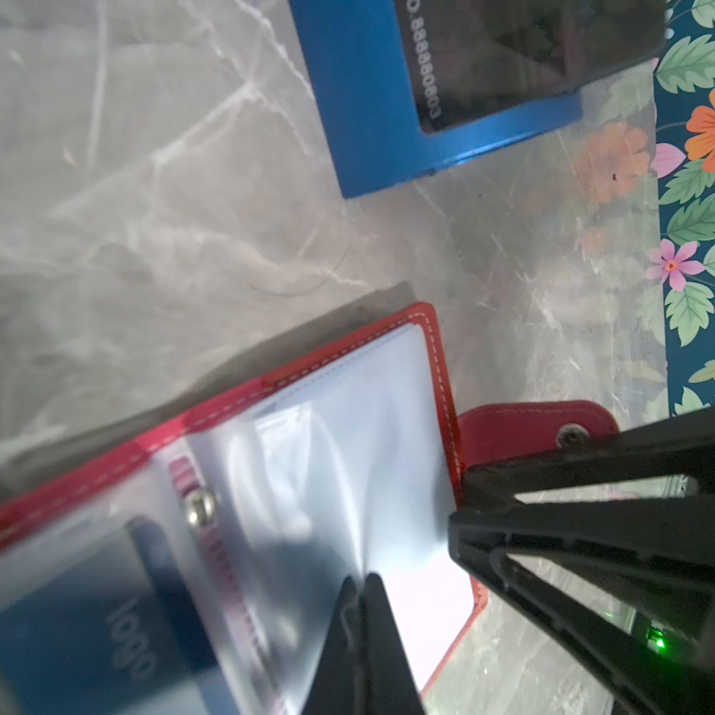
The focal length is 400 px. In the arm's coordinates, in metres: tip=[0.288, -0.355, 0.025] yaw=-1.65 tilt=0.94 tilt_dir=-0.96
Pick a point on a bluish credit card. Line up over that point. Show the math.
Bluish credit card: pixel (60, 627)
Where the gripper would land: (338, 576)
Offset right in the image ≈ -0.057 m
Offset up in the image ≈ 0.010 m, ignoring height (the point only appears below the landing spot because of the viewpoint)
Image right, in the arm's axes = (cos(yaw), sin(yaw)) = (cos(-1.65), sin(-1.65)) = (-0.079, -0.997)
Image up, in the arm's axes = (-sin(yaw), cos(yaw)) = (0.997, -0.079)
Move = offset right × image right + offset up × image up = -0.057 × (-0.079, -0.997) + 0.010 × (0.997, -0.079) = (0.014, 0.056) m
New position = tip + move = (0.288, -0.355) + (0.014, 0.056) = (0.302, -0.299) m
Length of the move = √(0.014² + 0.056²) = 0.058 m
Lined up already (within 0.02 m)? 0.058 ≥ 0.02, so no
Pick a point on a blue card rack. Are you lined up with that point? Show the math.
Blue card rack: pixel (374, 113)
Where the gripper would land: (338, 576)
Offset right in the image ≈ -0.008 m, ignoring height (the point only appears right of the landing spot because of the viewpoint)
Offset up in the image ≈ 0.103 m
Image right, in the arm's axes = (cos(yaw), sin(yaw)) = (cos(-1.65), sin(-1.65)) = (-0.079, -0.997)
Image up, in the arm's axes = (-sin(yaw), cos(yaw)) = (0.997, -0.079)
Move = offset right × image right + offset up × image up = -0.008 × (-0.079, -0.997) + 0.103 × (0.997, -0.079) = (0.103, 0.000) m
New position = tip + move = (0.288, -0.355) + (0.103, 0.000) = (0.391, -0.355) m
Length of the move = √(0.103² + 0.000²) = 0.103 m
Lined up (within 0.02 m)? 0.103 ≥ 0.02, so no
